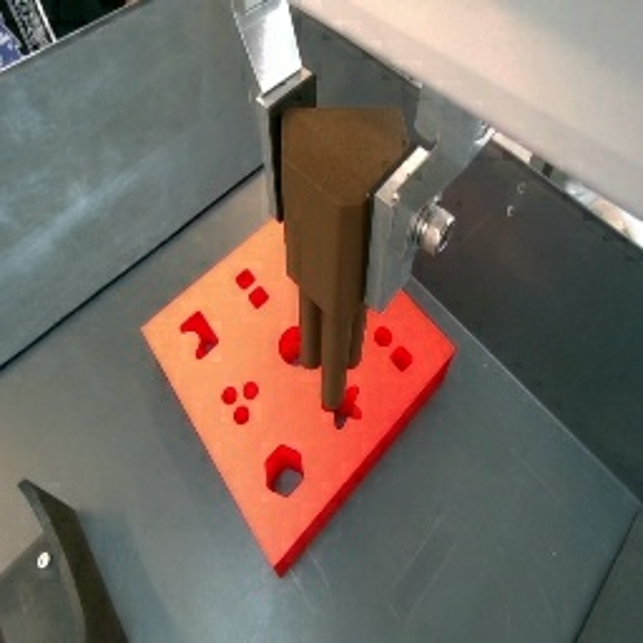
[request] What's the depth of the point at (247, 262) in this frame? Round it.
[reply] About 44 cm
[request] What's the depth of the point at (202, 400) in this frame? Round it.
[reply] About 37 cm
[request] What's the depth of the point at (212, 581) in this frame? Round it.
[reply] About 35 cm
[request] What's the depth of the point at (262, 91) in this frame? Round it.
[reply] About 13 cm
